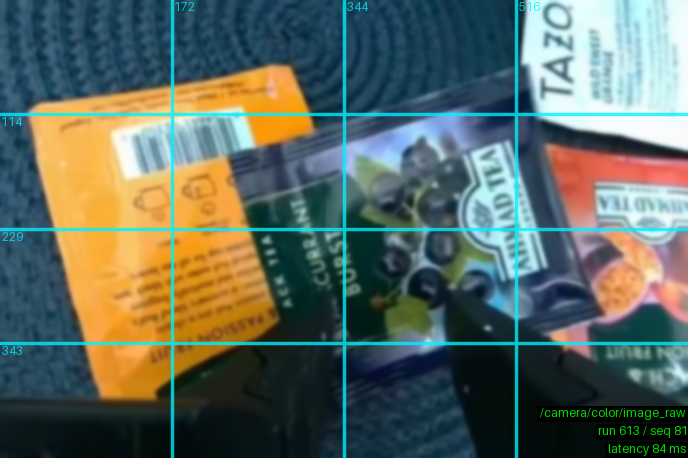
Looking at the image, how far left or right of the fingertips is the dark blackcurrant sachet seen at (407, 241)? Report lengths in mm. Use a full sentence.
To line the gripper up with the dark blackcurrant sachet seen at (407, 241), it needs to move 9 mm to the right.
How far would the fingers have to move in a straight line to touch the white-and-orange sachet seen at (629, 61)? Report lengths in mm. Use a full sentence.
Measured from the fingertips, the white-and-orange sachet seen at (629, 61) is 118 mm away.
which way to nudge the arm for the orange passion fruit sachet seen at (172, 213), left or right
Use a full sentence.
To grasp the orange passion fruit sachet seen at (172, 213), the jaws have to slide left.
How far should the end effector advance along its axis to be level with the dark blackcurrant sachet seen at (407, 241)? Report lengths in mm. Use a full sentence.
For the fingertips to be even with the dark blackcurrant sachet seen at (407, 241), the arm must advance 15 mm.
